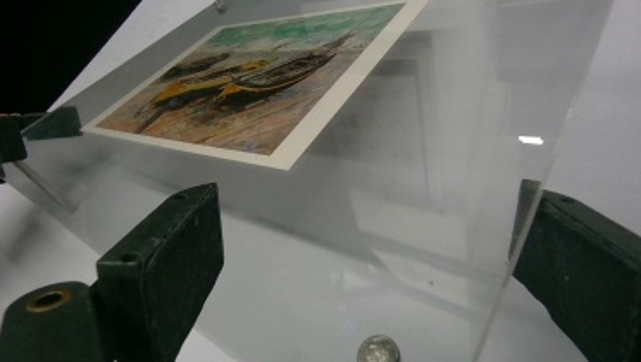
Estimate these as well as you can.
Point [152, 118] appears at a camera distance of 20.6 cm.
In this image, the depth of point [379, 255] is roughly 14.9 cm.
In the comparison between point [262, 335] and point [168, 330], the closer to the camera is point [168, 330].
